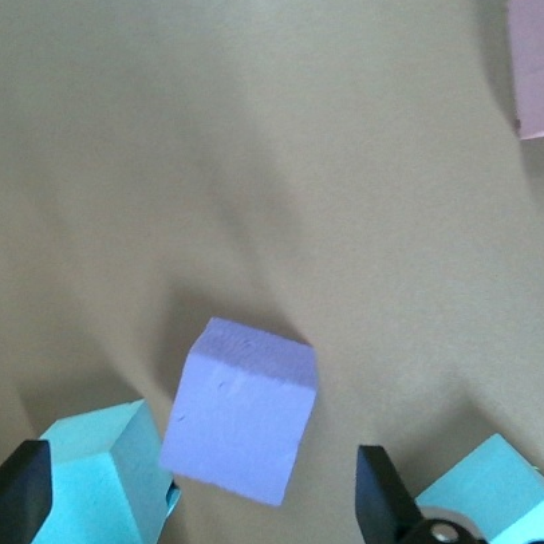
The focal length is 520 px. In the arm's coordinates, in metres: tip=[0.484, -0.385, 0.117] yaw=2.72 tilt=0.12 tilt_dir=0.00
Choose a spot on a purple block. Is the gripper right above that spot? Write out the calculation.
Purple block: at (240, 410)
Where the gripper would land: (230, 396)
Gap right in the image ~ 0.004 m
Gap up in the image ~ -0.007 m
Image right, in the arm's axes = (cos(yaw), sin(yaw)) = (cos(2.72), sin(2.72)) = (-0.912, 0.409)
Image up, in the arm's axes = (-sin(yaw), cos(yaw)) = (-0.409, -0.912)
Move = gap right * image right + gap up * image up = 0.004 * (-0.912, 0.409) + (-0.007) * (-0.409, -0.912) = (-0.001, 0.008) m
Target = tip + move = (0.484, -0.385) + (-0.001, 0.008) = (0.483, -0.377) m
Distance to move = sqrt((-0.001)**2 + 0.008**2) = 0.008 m
Lined up (within 0.02 m)? 0.008 < 0.02, so yes
